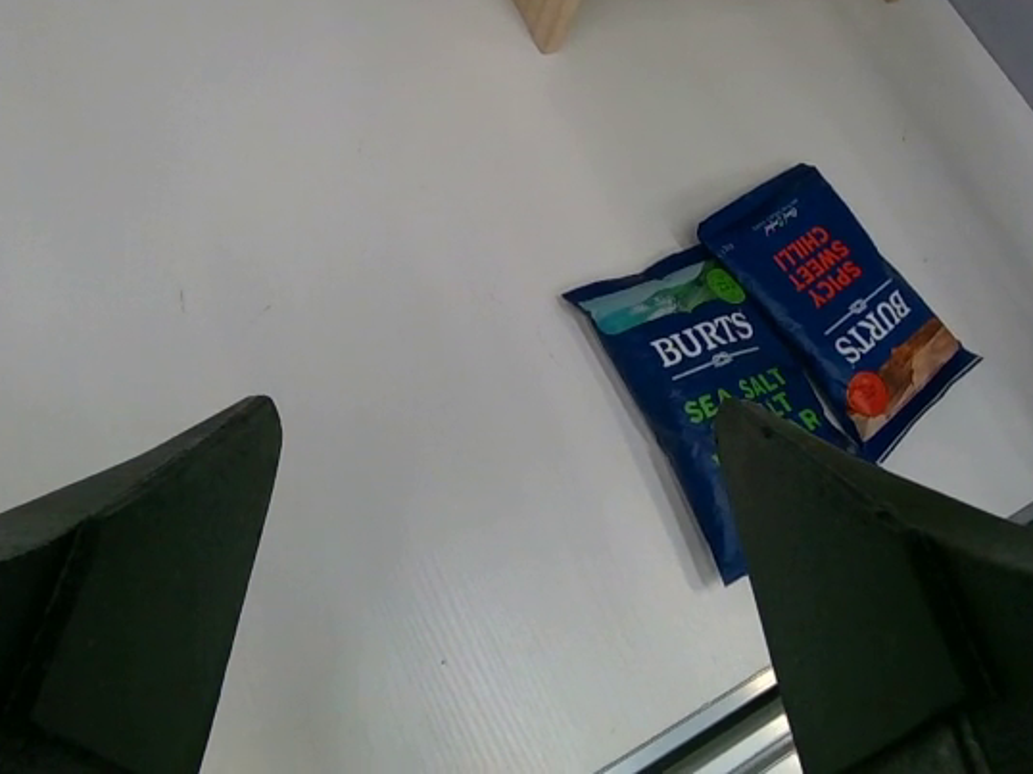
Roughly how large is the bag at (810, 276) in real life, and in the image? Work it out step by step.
Actual size ≈ 19.1 cm
Opposite edges: (742, 197), (924, 409)
Size in pixels = √((924 - 742)² + (409 - 197)²) = 279 px
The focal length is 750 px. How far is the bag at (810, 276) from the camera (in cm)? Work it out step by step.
Depth = focal length · actual size / size in pixels = 750 · 19.1 / 279 = 51.3 cm
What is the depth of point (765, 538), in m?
0.12
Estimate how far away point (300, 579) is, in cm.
37.9
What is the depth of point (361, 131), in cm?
50.1
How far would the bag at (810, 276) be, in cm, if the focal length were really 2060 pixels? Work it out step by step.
Depth = focal length · actual size / size in pixels = 2060 · 19.1 / 279 = 141.0 cm
